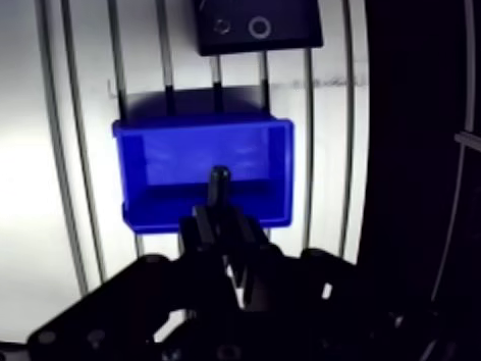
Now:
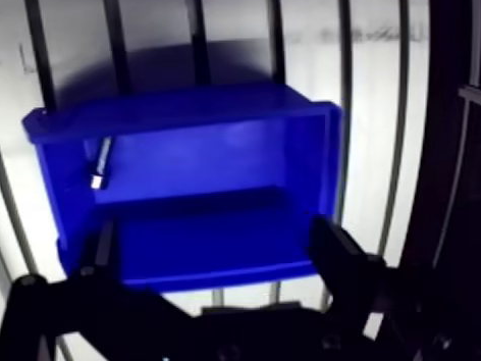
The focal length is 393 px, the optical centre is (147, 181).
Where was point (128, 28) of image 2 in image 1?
[176, 75]
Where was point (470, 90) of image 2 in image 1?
[464, 135]
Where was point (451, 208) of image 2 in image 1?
[448, 247]
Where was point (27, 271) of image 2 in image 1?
[90, 235]
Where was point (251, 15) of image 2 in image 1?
[249, 70]
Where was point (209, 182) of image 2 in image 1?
hidden
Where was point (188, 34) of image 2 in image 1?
[211, 81]
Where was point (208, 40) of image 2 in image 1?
[223, 86]
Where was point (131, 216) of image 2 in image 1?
[170, 194]
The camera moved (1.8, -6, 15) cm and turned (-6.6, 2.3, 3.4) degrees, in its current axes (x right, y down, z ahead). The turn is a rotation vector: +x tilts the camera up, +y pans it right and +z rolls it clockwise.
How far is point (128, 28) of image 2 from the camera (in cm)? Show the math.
In image 1: (176, 75)
Lens distortion: too large to triangulate
Depth: about 22.6 cm
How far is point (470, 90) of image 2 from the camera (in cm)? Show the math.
In image 1: (464, 135)
Lens distortion: too large to triangulate
Depth: about 106.4 cm
